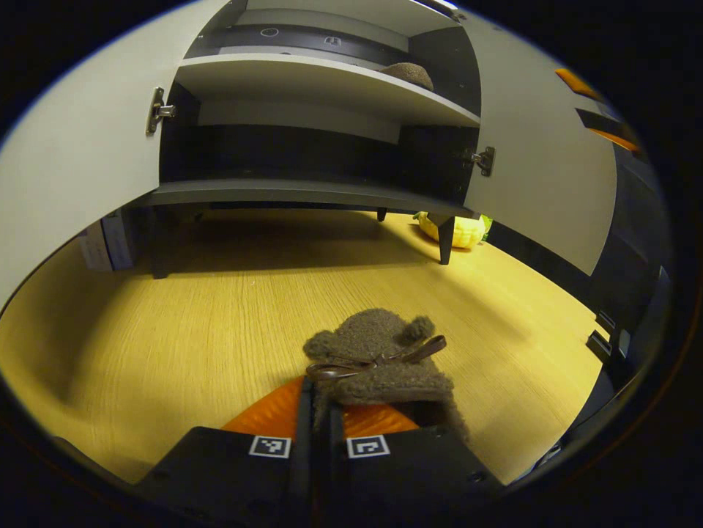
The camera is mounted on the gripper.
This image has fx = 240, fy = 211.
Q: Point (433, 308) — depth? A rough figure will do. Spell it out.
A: three hundred five millimetres
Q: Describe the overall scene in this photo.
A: A gripper with orange fingers and black-and-white markers holds a fuzzy brown plush item with a ribbon bow. Ahead is an open cabinet with white doors, a dark interior and short legs, standing on a light wood-grain surface. A yellow object sits near one of the cabinet's legs, and a brown item rests on a shelf inside.
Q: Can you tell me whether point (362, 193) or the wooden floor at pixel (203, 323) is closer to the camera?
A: the wooden floor at pixel (203, 323)
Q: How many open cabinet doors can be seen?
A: Two
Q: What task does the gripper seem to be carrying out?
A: It seems to be moving a fuzzy brown plush item to or from an open cabinet.
